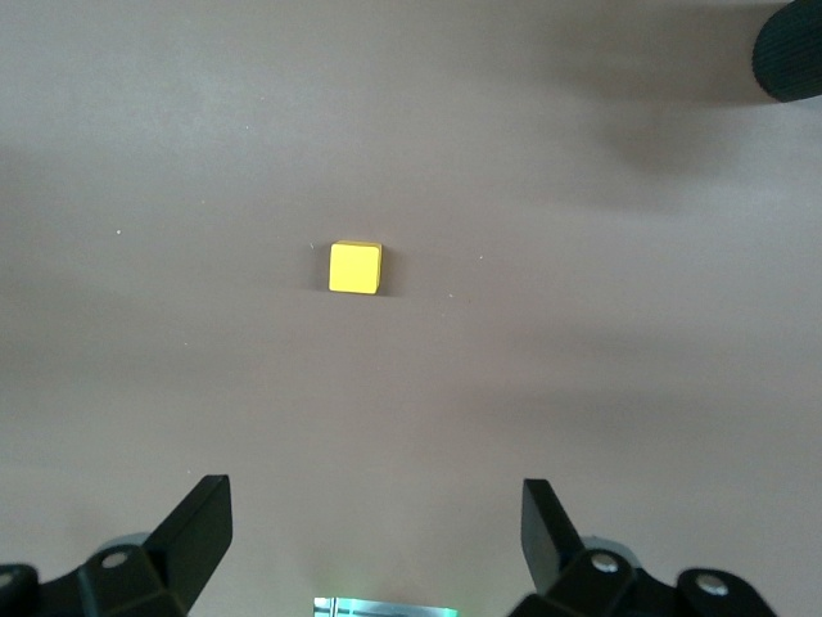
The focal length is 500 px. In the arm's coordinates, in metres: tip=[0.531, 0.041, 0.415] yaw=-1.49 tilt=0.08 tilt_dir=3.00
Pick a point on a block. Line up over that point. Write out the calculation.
Block: at (355, 260)
Spot straight below the gripper: (407, 291)
Gap right in the picture ≈ -0.053 m
Gap up in the picture ≈ 0.041 m
Picture right, in the arm's axes = (cos(yaw), sin(yaw)) = (cos(-1.49), sin(-1.49)) = (0.081, -0.997)
Picture up, in the arm's axes = (-sin(yaw), cos(yaw)) = (0.997, 0.081)
Move = gap right × picture right + gap up × picture up = -0.053 × (0.081, -0.997) + 0.041 × (0.997, 0.081) = (0.037, 0.056) m
Target = tip + move = (0.531, 0.041) + (0.037, 0.056) = (0.568, 0.097) m
Length of the move = √(0.037² + 0.056²) = 0.067 m
Lined up before the move (within 0.02 m)? 0.067 ≥ 0.02, so no
